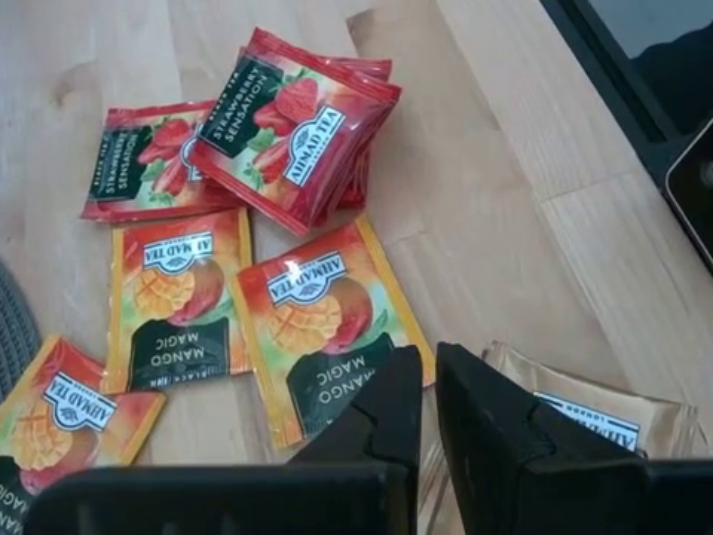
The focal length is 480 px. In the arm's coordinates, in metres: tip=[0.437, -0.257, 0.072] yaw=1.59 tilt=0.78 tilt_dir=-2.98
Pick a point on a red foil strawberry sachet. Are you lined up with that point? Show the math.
Red foil strawberry sachet: at (296, 118)
Where the gripper would land if lowered straight down: (435, 404)
Offset right in the picture ≈ -0.048 m
Offset up in the picture ≈ 0.106 m
Picture right, in the arm's axes = (cos(yaw), sin(yaw)) = (cos(1.59), sin(1.59)) = (-0.019, 1.000)
Picture up, in the arm's axes = (-sin(yaw), cos(yaw)) = (-1.000, -0.019)
Move = offset right × picture right + offset up × picture up = -0.048 × (-0.019, 1.000) + 0.106 × (-1.000, -0.019) = (-0.105, -0.050) m
New position = tip + move = (0.437, -0.257) + (-0.105, -0.050) = (0.332, -0.307) m
Length of the move = √((-0.105)² + (-0.050)²) = 0.116 m
Lined up (within 0.02 m)? 0.116 ≥ 0.02, so no
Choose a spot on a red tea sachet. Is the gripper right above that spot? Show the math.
Red tea sachet: at (147, 186)
Where the gripper would land if lowered straight down: (435, 404)
Offset right in the picture ≈ -0.130 m
Offset up in the picture ≈ 0.103 m
Picture right, in the arm's axes = (cos(yaw), sin(yaw)) = (cos(1.59), sin(1.59)) = (-0.019, 1.000)
Picture up, in the arm's axes = (-sin(yaw), cos(yaw)) = (-1.000, -0.019)
Move = offset right × picture right + offset up × picture up = -0.130 × (-0.019, 1.000) + 0.103 × (-1.000, -0.019) = (-0.101, -0.132) m
New position = tip + move = (0.437, -0.257) + (-0.101, -0.132) = (0.336, -0.389) m
Length of the move = √((-0.101)² + (-0.132)²) = 0.166 m
Lined up (within 0.02 m)? 0.166 ≥ 0.02, so no
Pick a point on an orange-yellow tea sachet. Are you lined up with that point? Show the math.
Orange-yellow tea sachet: at (326, 317)
Where the gripper would land if lowered straight down: (435, 404)
Offset right in the picture ≈ -0.039 m
Offset up in the picture ≈ 0.033 m
Picture right, in the arm's axes = (cos(yaw), sin(yaw)) = (cos(1.59), sin(1.59)) = (-0.019, 1.000)
Picture up, in the arm's axes = (-sin(yaw), cos(yaw)) = (-1.000, -0.019)
Move = offset right × picture right + offset up × picture up = -0.039 × (-0.019, 1.000) + 0.033 × (-1.000, -0.019) = (-0.032, -0.040) m
New position = tip + move = (0.437, -0.257) + (-0.032, -0.040) = (0.405, -0.297) m
Length of the move = √((-0.032)² + (-0.040)²) = 0.051 m
Lined up (within 0.02 m)? 0.051 ≥ 0.02, so no
